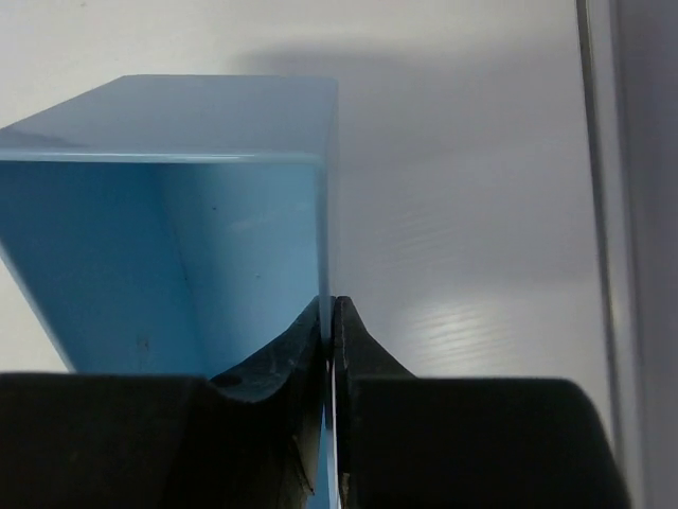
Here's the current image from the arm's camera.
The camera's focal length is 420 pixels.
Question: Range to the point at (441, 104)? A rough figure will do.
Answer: Around 19 centimetres.

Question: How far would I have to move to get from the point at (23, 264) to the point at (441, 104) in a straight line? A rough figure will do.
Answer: Estimated: 17 centimetres.

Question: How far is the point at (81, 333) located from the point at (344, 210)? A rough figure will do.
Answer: approx 12 centimetres

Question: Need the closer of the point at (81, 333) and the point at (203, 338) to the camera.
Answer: It looks like the point at (81, 333) is nearer.

